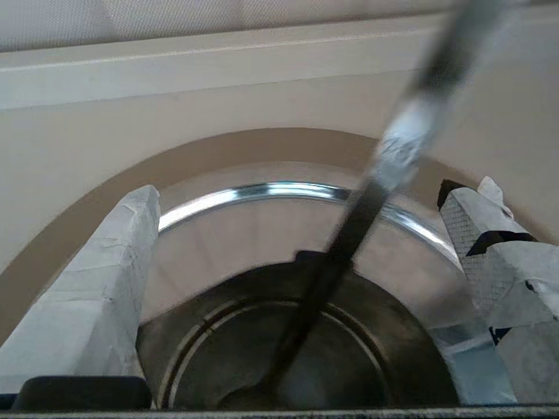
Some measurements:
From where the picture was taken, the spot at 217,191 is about 19.3 cm away.
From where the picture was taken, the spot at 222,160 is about 20.6 cm away.
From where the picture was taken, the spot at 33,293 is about 16.8 cm away.
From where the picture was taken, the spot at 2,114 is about 23.1 cm away.
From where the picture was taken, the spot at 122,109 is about 23.2 cm away.
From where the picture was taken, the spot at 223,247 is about 18.3 cm away.
